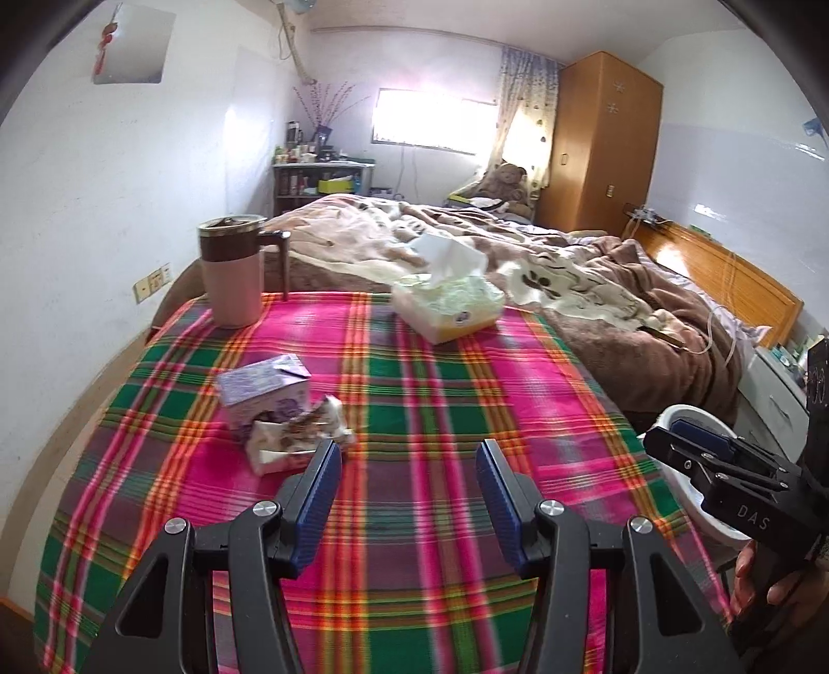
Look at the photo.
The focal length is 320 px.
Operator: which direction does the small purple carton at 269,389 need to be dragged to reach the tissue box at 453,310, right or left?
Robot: Right
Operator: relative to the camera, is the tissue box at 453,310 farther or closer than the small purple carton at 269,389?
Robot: Farther
